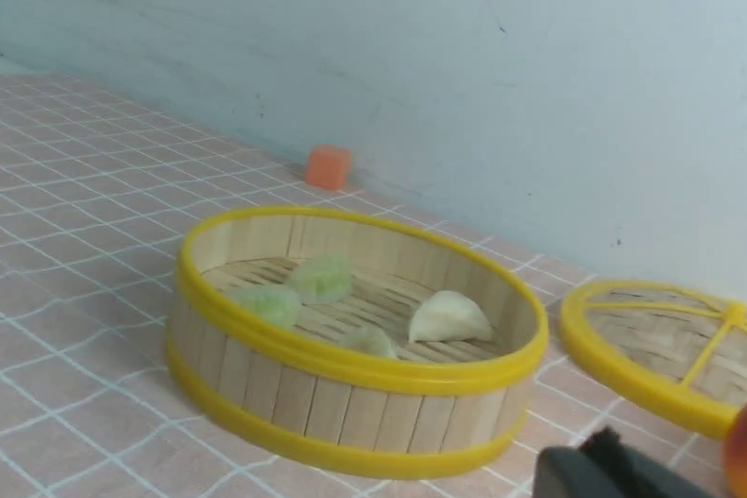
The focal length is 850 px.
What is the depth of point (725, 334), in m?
0.634
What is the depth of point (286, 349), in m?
0.431
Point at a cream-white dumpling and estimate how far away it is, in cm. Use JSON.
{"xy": [450, 318], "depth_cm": 52.8}
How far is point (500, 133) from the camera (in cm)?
79.8
